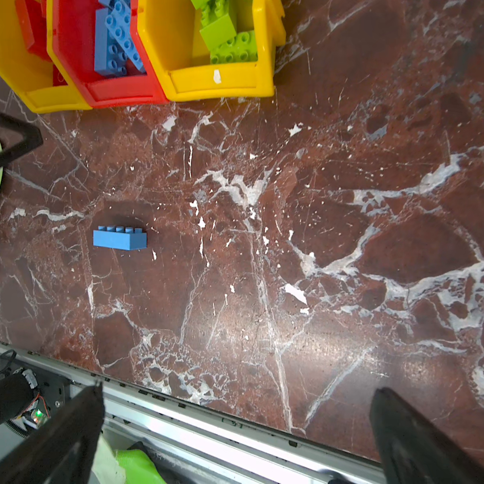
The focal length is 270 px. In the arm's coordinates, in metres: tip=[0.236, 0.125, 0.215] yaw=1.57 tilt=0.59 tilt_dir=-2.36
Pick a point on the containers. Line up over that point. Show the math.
Containers: at (124, 90)
Where the gripper would land: (315, 283)
Error right in the image ≈ -0.208 m
Error up in the image ≈ 0.203 m
Image right, in the arm's axes = (cos(yaw), sin(yaw)) = (cos(1.57), sin(1.57)) = (0.001, 1.000)
Image up, in the arm's axes = (-sin(yaw), cos(yaw)) = (-1.000, 0.001)
Move = error right · image right + error up · image up = -0.208 · (0.001, 1.000) + 0.203 · (-1.000, 0.001) = (-0.203, -0.208) m
New position = tip + move = (0.236, 0.125) + (-0.203, -0.208) = (0.033, -0.083) m
Distance to move = √((-0.203)² + (-0.208)²) = 0.291 m
Lined up before the move (within 0.02 m)? 0.291 ≥ 0.02, so no
